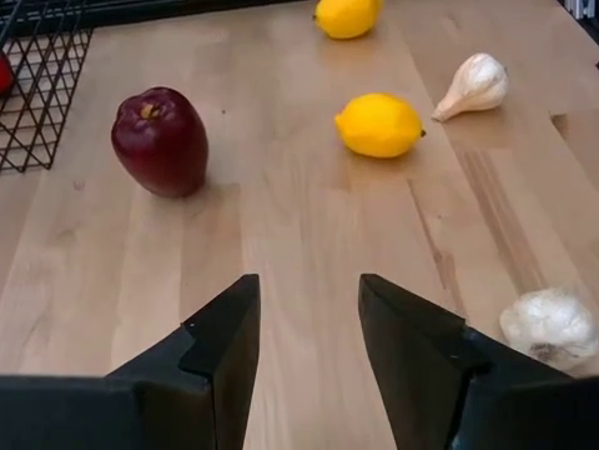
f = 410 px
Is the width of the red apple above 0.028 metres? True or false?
True
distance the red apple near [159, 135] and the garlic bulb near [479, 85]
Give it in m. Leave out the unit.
0.268
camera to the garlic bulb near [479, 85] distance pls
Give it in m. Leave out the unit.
0.342
